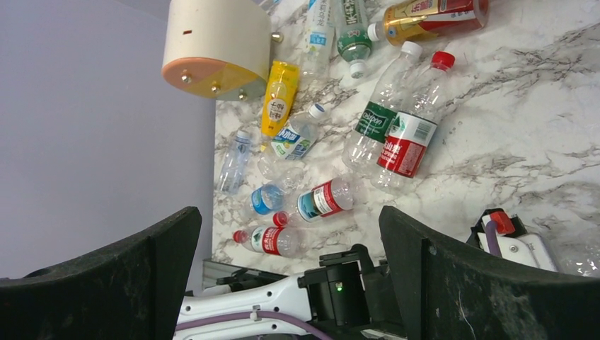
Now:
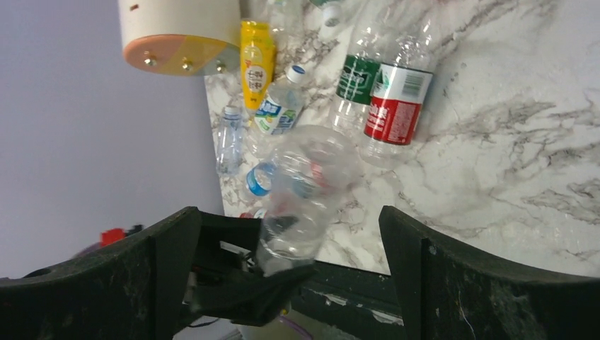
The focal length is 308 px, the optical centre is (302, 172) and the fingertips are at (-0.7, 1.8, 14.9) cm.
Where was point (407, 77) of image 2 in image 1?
[419, 124]
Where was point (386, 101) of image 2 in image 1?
[401, 140]
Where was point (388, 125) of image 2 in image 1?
[399, 159]
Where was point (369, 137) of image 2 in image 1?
[382, 167]
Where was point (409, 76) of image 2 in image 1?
[421, 123]
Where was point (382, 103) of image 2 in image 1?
[397, 141]
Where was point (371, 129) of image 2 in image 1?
[385, 161]
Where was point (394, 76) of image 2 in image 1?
[409, 122]
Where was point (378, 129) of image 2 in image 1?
[390, 161]
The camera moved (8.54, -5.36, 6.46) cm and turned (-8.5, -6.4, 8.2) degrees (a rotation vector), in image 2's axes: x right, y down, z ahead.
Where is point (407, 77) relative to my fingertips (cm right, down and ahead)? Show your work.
Same point in image 1: (419, 124)
Lens distortion: small
Corrected for the turn = (419, 124) rotated by (8.5, 6.4, -8.2) degrees = (454, 51)
Shift in x = 454 - 407 = 47 px
Pixels from centre = 454 - 302 = 152 px
Depth = (focal length * move right - pixels from centre * move ahead) / shift = (308 * 8.54 - 152 * 6.46) / 47 = (2630.32 - 981.92) / 47 = 1648.4 / 47 = 35.1 cm
Right of the camera ≈ 12.1 cm
Down from the camera ≈ -10.9 cm
Offset = (right, down, depth) - fingertips = (12.1, -10.9, 35.1) - (-0.7, 1.8, 14.9) = (12.8, -12.7, 20.2) cm
Is that point where the fingertips would close? no
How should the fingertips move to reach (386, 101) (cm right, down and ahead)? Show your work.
Same point in image 1: (401, 140)
Lens distortion: small
Corrected for the turn = (401, 140) rotated by (8.5, 6.4, -8.2) degrees = (435, 73)
Shift in x = 435 - 386 = 49 px
Pixels from centre = 435 - 302 = 133 px
Depth = (focal length * move right - pixels from centre * move ahead) / shift = (308 * 8.54 - 133 * 6.46) / 49 = (2630.32 - 859.18) / 49 = 1771.14 / 49 = 36.1 cm
Right of the camera = (x - centre x) * depth / focal length = (386 - 302) * 36.1 / 308 = 9.8 cm
Down from the camera = (y - centre y) * depth / focal length = (101 - 172) * 36.1 / 308 = -8.3 cm
Offset = (right, down, depth) - fingertips = (9.8, -8.3, 36.1) - (-0.7, 1.8, 14.9) = (10.5, -10.1, 21.2) cm
Is that point where the fingertips would close? no
